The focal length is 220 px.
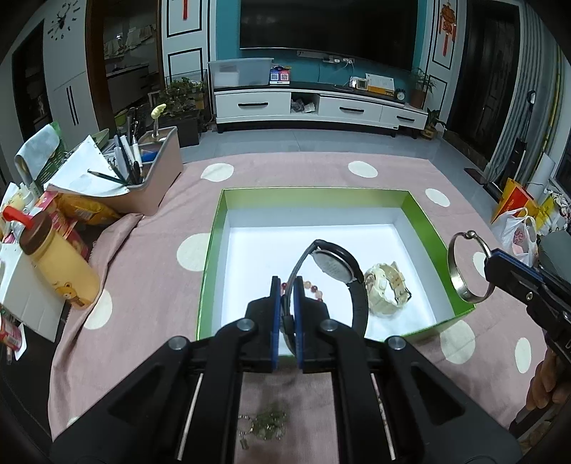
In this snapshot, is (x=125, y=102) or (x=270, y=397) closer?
(x=270, y=397)

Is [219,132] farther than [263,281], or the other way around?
[219,132]

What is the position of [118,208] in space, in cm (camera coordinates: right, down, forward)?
(-29.5, -3.1, 30.4)

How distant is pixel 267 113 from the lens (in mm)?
1603

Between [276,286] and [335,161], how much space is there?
0.440 metres

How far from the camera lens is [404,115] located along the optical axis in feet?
5.593

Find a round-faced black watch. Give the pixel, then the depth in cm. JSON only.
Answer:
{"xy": [337, 266], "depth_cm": 14.0}

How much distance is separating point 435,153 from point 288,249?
2269 mm

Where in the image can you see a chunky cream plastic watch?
[387,287]

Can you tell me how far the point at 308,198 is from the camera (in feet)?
0.965

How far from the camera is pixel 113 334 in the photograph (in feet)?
0.610

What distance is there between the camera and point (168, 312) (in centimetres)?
22.4

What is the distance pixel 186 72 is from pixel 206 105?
15.68 inches

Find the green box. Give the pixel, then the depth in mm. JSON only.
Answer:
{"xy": [211, 250], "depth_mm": 210}

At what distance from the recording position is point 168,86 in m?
1.433

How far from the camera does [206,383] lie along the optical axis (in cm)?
4.8

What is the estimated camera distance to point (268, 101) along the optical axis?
5.010 ft

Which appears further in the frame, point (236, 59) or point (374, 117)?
point (374, 117)

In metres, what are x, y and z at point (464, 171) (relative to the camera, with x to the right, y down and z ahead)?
(1.786, -0.551, 1.594)

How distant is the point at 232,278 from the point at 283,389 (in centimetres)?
14.8
